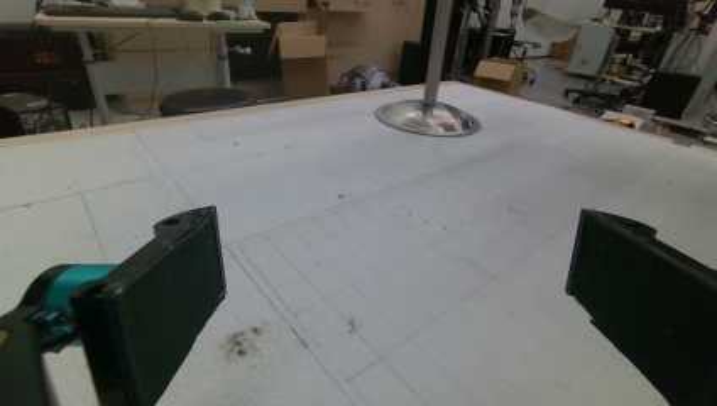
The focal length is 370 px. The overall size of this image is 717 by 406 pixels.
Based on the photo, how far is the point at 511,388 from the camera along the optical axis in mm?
170

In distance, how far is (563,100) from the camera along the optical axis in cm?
325.7

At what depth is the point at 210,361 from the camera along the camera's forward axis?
17.0 centimetres

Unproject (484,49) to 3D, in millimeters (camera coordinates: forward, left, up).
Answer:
(3394, -1167, 1422)

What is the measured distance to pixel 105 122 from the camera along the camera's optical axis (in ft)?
5.614

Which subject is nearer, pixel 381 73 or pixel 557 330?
pixel 557 330

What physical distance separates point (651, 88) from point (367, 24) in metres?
2.240

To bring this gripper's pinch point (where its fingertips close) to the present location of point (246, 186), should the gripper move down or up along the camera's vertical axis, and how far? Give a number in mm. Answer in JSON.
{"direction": "up", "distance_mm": 21}

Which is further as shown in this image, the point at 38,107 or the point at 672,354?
the point at 38,107

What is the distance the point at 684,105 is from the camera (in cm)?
266.2

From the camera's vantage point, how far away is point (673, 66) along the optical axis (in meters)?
2.951

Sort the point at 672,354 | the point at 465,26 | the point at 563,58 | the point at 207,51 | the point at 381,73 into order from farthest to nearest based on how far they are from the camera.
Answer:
1. the point at 563,58
2. the point at 465,26
3. the point at 381,73
4. the point at 207,51
5. the point at 672,354

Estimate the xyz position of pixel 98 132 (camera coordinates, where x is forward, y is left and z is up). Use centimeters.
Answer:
(40.0, 28.6, 7.7)

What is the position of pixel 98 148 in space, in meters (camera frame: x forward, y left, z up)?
(0.366, 0.261, 0.055)

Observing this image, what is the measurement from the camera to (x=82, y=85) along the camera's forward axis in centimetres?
205.0

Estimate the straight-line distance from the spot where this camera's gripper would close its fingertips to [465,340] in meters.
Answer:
0.112

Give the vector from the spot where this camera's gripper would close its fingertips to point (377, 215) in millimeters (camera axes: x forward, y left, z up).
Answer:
(181, -6, -3)

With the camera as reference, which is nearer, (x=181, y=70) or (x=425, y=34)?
(x=181, y=70)

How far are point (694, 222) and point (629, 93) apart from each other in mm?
3675

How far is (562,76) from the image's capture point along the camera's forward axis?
12.936ft

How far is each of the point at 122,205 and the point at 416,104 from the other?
401 millimetres

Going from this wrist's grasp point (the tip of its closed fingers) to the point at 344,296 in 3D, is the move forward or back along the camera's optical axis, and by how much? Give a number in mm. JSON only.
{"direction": "forward", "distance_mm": 100}

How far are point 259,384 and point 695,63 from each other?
12.917 feet

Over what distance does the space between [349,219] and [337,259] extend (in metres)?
0.050

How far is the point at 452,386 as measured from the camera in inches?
6.64

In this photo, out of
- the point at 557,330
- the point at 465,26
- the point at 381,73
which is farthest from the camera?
the point at 465,26

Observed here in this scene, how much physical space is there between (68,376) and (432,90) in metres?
0.486
